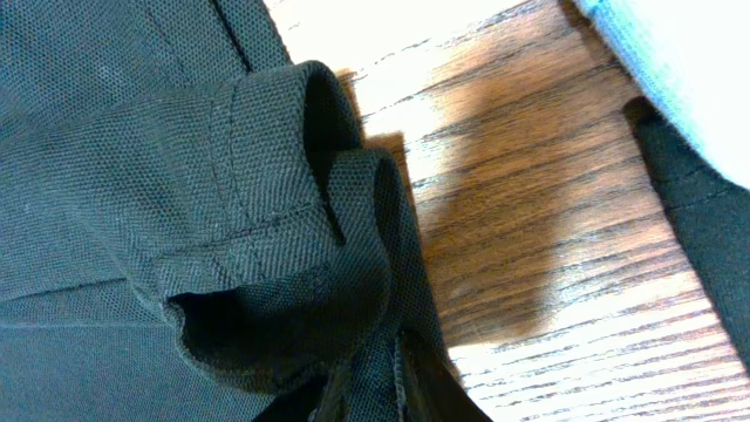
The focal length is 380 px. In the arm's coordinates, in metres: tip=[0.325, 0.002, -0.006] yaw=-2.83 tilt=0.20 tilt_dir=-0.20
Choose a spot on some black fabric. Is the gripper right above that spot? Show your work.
Black fabric: at (707, 204)
Going straight down, the gripper lands at: (370, 349)
Error right in the image ~ 0.064 m
Error up in the image ~ 0.041 m
Image right, in the arm's axes = (cos(yaw), sin(yaw)) = (cos(-2.83), sin(-2.83)) = (-0.952, -0.307)
Image up, in the arm's axes = (-sin(yaw), cos(yaw)) = (0.307, -0.952)
Move = error right * image right + error up * image up = 0.064 * (-0.952, -0.307) + 0.041 * (0.307, -0.952) = (-0.048, -0.059) m
Goal = tip + move = (0.325, 0.002) + (-0.048, -0.059) = (0.277, -0.057) m
Length of the move = sqrt((-0.048)**2 + (-0.059)**2) = 0.076 m
Lined up (within 0.02 m)? 0.076 >= 0.02, so no
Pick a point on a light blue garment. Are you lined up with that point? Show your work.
Light blue garment: at (677, 40)
Going straight down, the gripper lands at: (370, 349)
Error right in the image ~ 0.049 m
Error up in the image ~ 0.069 m
Image right, in the arm's axes = (cos(yaw), sin(yaw)) = (cos(-2.83), sin(-2.83)) = (-0.952, -0.307)
Image up, in the arm's axes = (-sin(yaw), cos(yaw)) = (0.307, -0.952)
Move = error right * image right + error up * image up = 0.049 * (-0.952, -0.307) + 0.069 * (0.307, -0.952) = (-0.025, -0.081) m
Goal = tip + move = (0.325, 0.002) + (-0.025, -0.081) = (0.300, -0.079) m
Length of the move = sqrt((-0.025)**2 + (-0.081)**2) = 0.085 m
Lined up (within 0.02 m)? 0.085 >= 0.02, so no
